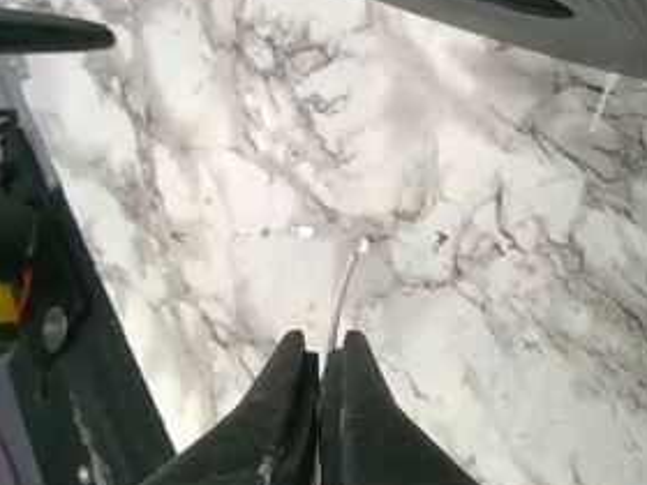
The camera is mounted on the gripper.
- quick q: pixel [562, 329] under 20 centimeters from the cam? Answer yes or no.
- No.
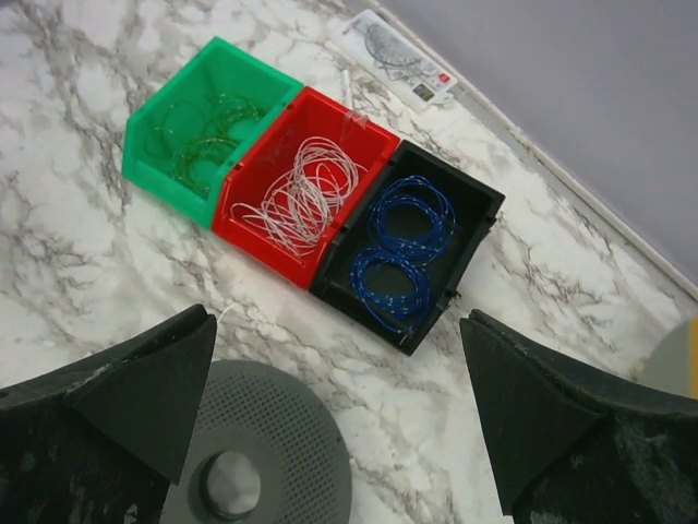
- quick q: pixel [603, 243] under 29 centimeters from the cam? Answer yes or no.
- No.
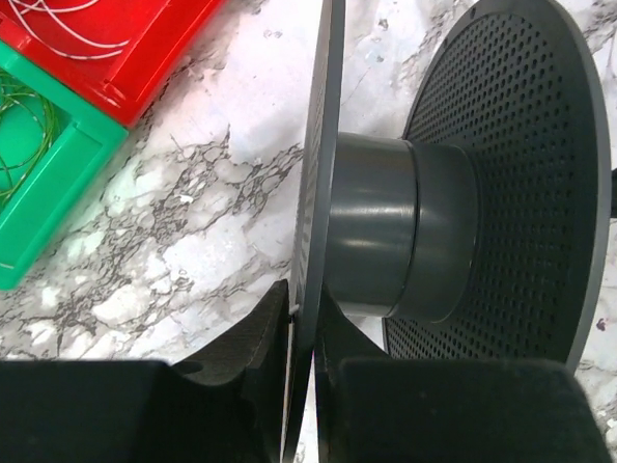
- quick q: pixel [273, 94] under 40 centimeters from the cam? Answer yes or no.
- Yes.
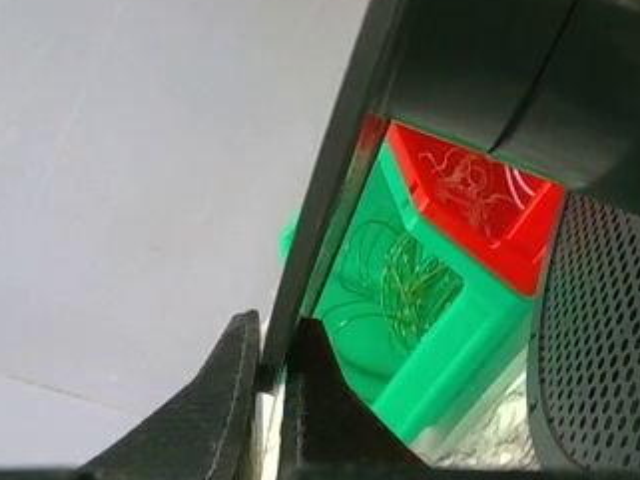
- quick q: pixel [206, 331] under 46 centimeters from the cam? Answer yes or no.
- No.
